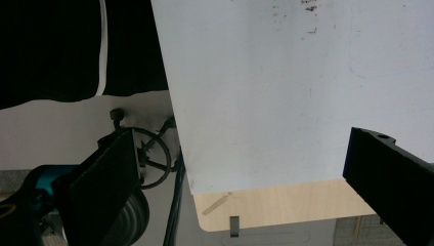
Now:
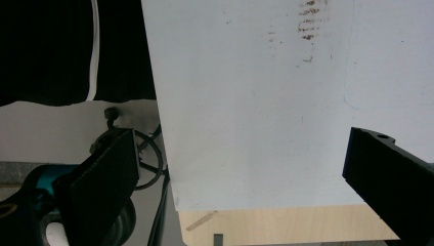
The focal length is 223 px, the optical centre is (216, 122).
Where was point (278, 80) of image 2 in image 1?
[285, 54]
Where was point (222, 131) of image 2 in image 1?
[233, 109]
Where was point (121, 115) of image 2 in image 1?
[126, 115]
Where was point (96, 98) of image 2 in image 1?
[105, 93]
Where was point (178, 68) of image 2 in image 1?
[187, 49]
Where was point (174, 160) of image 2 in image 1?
[187, 142]
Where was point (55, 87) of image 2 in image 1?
[67, 80]
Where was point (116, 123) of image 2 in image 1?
[122, 123]
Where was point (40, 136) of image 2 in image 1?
[48, 142]
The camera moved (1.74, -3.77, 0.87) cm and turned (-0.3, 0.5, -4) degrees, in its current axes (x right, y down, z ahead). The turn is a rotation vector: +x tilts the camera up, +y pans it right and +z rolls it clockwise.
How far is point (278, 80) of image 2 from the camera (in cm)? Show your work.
In image 1: (285, 54)
Lens distortion: small
Corrected for the turn = (285, 54) rotated by (0.3, -0.5, 4) degrees = (288, 58)
Disparity in y = 58 − 80 = -22 px
Pixels from centre = 58 − 122 = -64 px
Depth = (focal length × move down − pixels from centre × move ahead) / disparity = (223 × (-3.77) − (-64) × 0.87) / (-22) = (-840.71 − (-55.68)) / (-22) = -785.03 / (-22) = 35.7 cm
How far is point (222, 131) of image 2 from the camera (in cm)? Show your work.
In image 1: (233, 109)
Lens distortion: small
Corrected for the turn = (233, 109) rotated by (0.3, -0.5, 4) degrees = (232, 109)
Disparity in y = 109 − 131 = -22 px
Pixels from centre = 109 − 122 = -13 px
Depth = (focal length × move down − pixels from centre × move ahead) / disparity = (223 × (-3.77) − (-13) × 0.87) / (-22) = (-840.71 − (-11.31)) / (-22) = -829.4 / (-22) = 37.7 cm
